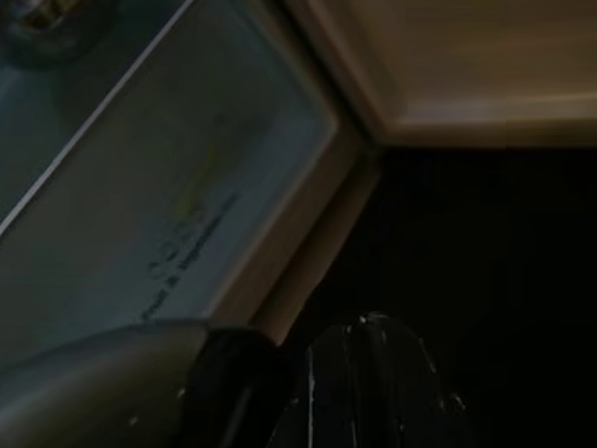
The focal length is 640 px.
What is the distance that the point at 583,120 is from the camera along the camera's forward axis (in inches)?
17.53

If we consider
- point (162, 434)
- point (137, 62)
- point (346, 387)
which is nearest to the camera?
point (346, 387)

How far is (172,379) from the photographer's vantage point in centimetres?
29.4

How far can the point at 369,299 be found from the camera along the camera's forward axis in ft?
1.600

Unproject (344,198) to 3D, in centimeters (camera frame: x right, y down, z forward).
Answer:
(4.2, -2.2, 57.0)

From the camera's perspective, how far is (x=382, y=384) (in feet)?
0.279

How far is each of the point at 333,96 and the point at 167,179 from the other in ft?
0.540

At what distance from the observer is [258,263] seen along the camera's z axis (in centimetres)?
54.0

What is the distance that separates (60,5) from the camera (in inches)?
18.65

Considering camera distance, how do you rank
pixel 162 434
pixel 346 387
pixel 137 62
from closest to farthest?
pixel 346 387 → pixel 162 434 → pixel 137 62

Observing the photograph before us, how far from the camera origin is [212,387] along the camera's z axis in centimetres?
29.7

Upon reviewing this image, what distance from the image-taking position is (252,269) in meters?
0.537

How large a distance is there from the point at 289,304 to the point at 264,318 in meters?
0.025

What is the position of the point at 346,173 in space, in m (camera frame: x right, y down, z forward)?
(0.043, -0.045, 0.576)

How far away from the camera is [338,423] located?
0.259ft

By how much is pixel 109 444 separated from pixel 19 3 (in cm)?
35.7

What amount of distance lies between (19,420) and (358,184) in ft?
1.292

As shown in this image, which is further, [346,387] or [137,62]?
[137,62]

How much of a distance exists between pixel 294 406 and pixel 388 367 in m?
0.015

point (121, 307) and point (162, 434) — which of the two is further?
point (121, 307)

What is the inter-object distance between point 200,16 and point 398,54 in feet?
0.533

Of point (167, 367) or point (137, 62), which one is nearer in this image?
point (167, 367)

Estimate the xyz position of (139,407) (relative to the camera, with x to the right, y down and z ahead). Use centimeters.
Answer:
(-6.9, 8.0, 27.8)
